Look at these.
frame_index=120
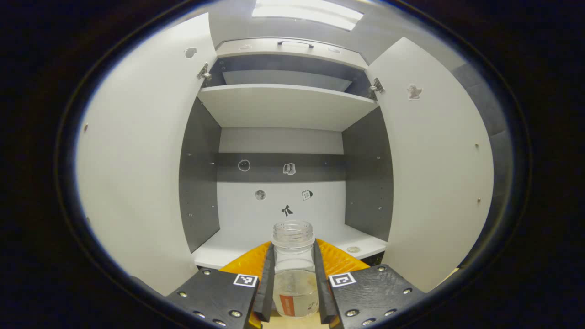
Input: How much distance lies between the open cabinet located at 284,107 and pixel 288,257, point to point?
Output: 40.2 centimeters
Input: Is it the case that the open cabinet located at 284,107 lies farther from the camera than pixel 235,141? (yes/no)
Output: no
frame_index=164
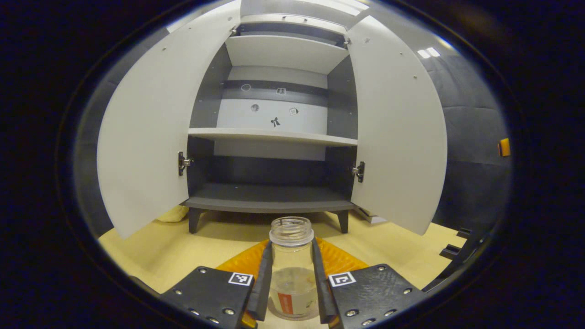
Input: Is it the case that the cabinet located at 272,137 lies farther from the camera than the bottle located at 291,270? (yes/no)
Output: yes
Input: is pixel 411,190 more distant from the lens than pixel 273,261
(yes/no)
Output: yes
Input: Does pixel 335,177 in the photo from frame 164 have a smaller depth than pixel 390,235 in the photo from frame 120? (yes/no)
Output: no
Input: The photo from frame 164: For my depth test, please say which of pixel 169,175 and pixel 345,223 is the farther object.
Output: pixel 345,223
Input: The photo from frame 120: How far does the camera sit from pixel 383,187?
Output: 34.0 centimeters
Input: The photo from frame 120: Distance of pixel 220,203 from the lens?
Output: 47.7 centimeters
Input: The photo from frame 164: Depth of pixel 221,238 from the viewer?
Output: 34.4 centimeters
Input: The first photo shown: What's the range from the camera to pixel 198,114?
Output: 29.8 centimeters
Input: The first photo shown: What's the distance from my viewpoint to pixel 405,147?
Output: 25.5 centimeters
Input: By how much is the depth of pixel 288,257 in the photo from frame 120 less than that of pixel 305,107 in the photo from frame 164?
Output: 52.8 centimeters
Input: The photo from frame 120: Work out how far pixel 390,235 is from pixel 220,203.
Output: 55.5 centimeters
